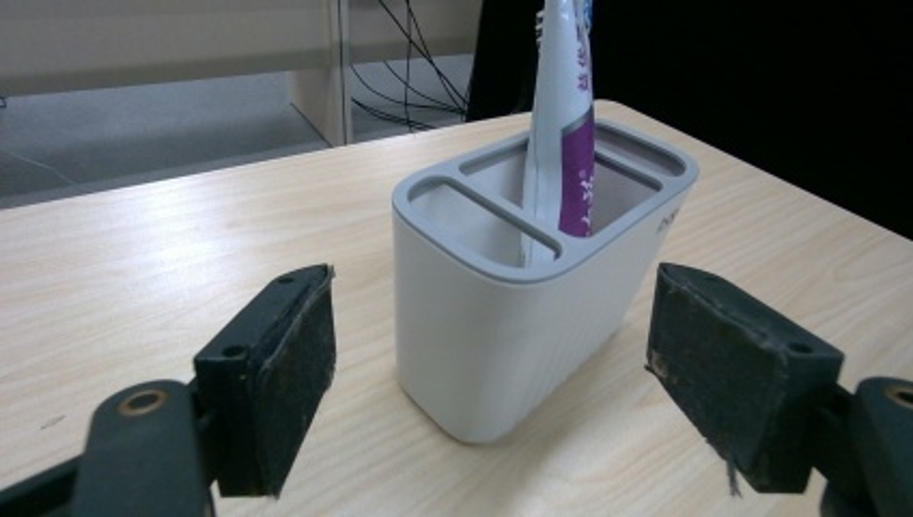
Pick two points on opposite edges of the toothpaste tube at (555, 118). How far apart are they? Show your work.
Actual size: about 2.7 cm
Opposite edges: (532, 118), (593, 118)
Apparent size = 593 - 532 = 61 px
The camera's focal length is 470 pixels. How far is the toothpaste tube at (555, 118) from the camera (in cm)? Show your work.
Distance = focal length * actual size / apparent size = 470 * 2.7 / 61 = 20.8 cm
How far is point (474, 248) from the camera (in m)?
0.204
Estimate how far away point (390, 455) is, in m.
0.216
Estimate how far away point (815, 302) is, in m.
0.343
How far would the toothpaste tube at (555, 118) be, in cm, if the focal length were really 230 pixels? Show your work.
Distance = focal length * actual size / apparent size = 230 * 2.7 / 61 = 10.2 cm
